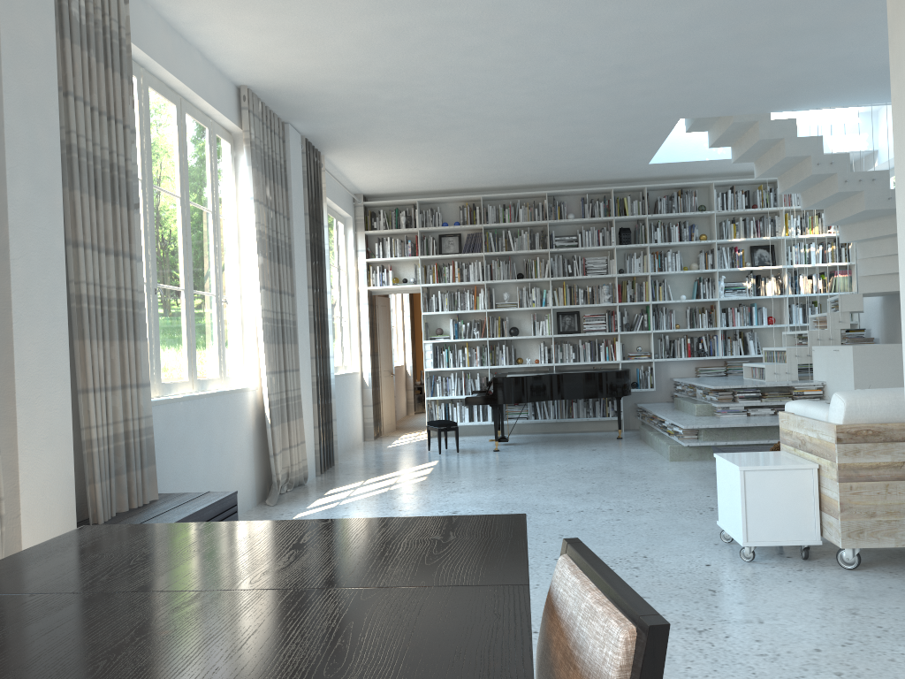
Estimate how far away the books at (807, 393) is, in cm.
799.3
